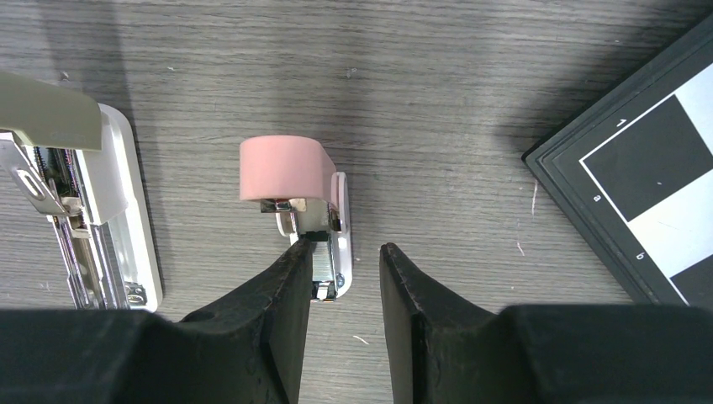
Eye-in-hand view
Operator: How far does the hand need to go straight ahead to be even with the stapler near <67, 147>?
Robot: 1.0 centimetres.
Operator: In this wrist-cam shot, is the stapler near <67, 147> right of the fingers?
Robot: No.
